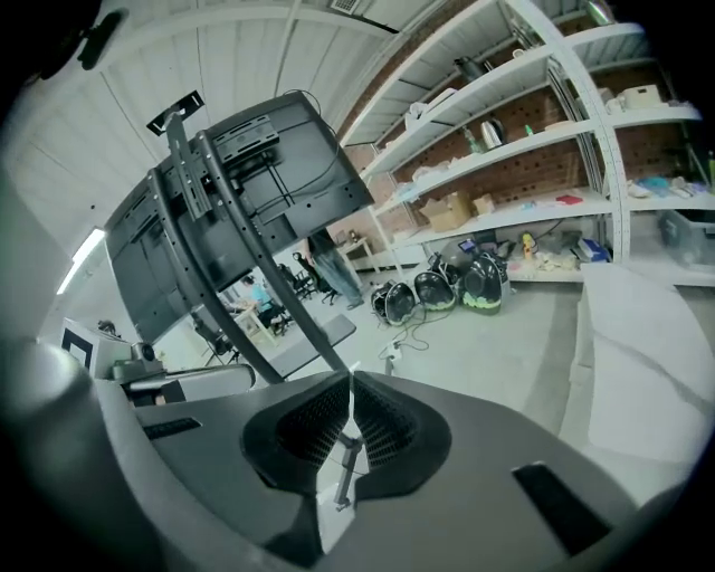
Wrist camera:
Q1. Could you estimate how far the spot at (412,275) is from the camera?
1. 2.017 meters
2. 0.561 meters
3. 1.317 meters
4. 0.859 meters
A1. 1. 2.017 meters

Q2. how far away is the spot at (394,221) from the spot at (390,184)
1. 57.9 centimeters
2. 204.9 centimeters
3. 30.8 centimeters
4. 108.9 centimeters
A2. 1. 57.9 centimeters

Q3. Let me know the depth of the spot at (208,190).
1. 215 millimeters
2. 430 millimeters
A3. 2. 430 millimeters

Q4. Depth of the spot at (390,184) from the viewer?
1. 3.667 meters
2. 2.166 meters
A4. 2. 2.166 meters

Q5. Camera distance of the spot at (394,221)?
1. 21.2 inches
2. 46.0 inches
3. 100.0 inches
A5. 3. 100.0 inches

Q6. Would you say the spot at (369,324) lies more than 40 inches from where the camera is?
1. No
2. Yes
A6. 2. Yes

